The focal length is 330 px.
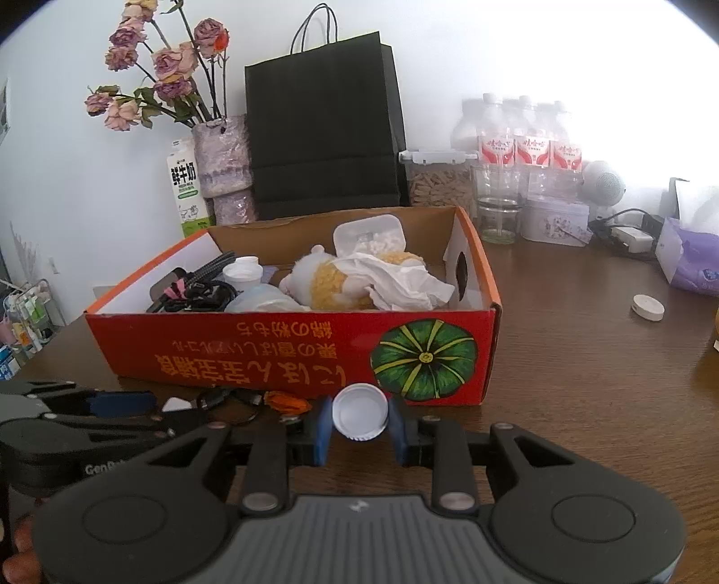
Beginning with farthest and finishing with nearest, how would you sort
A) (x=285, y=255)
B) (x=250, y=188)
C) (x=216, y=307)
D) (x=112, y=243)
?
(x=112, y=243) → (x=250, y=188) → (x=285, y=255) → (x=216, y=307)

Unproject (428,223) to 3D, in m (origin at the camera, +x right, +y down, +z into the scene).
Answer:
(0.076, -0.114, 0.359)

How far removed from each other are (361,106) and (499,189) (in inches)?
9.53

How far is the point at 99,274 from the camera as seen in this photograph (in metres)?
0.982

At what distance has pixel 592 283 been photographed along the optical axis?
1.042 ft

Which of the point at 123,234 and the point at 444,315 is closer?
the point at 444,315

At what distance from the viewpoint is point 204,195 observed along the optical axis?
0.567 m

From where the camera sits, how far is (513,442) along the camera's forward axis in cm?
7.6

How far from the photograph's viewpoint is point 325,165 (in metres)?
0.491

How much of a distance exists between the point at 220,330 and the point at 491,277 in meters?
0.167

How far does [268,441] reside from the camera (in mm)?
78

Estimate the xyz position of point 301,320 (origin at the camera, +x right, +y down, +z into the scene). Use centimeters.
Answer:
(-3.2, -0.2, 17.9)

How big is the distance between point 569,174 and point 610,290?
25.6cm

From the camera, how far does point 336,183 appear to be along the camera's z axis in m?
0.500

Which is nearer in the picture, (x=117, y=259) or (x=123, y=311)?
(x=123, y=311)

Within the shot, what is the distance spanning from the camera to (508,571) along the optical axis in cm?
3.6

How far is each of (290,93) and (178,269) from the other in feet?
1.114

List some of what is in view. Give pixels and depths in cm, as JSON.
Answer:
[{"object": "round white bottle cap", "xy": [359, 415], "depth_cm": 14.4}]
